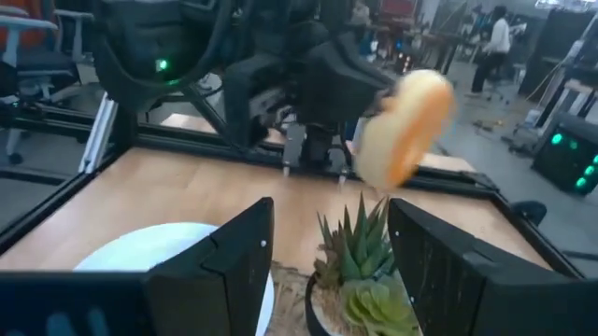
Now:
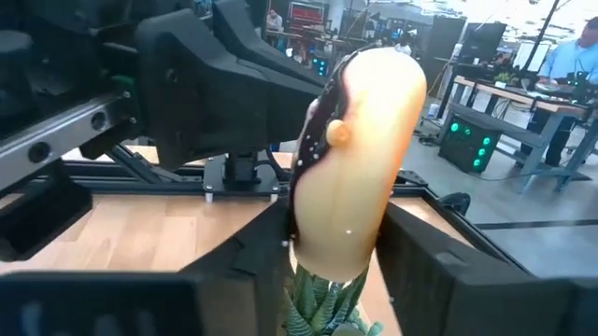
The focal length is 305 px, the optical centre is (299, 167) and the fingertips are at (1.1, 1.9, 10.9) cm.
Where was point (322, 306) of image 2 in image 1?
[371, 256]
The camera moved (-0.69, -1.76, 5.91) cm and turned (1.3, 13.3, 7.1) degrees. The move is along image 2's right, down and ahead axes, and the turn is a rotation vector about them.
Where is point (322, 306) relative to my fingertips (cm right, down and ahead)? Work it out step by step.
Match in image 1: (371, 256)
Lens distortion: small
Corrected for the turn = (371, 256) rotated by (-1.3, -13.3, -7.1) degrees = (310, 256)
Shift in y = 256 - 306 = -50 px
Pixels from centre = 256 - 167 = 89 px
Depth = (focal length * move down - pixels from centre * move ahead) / shift = (305 * (-1.76) - 89 * 5.91) / (-50) = (-536.8 - 525.99) / (-50) = -1062.79 / (-50) = 21.3 cm
Right of the camera = (x - centre x) * depth / focal length = (322 - 299) * 21.3 / 305 = 1.6 cm
Down from the camera = (y - centre y) * depth / focal length = (306 - 167) * 21.3 / 305 = 9.7 cm
From the fingertips = (right, down, depth) - fingertips = (1.6, 9.7, 21.3) - (1.1, 1.9, 10.9) = (0.5, 7.8, 10.4) cm
Between the fingers? no
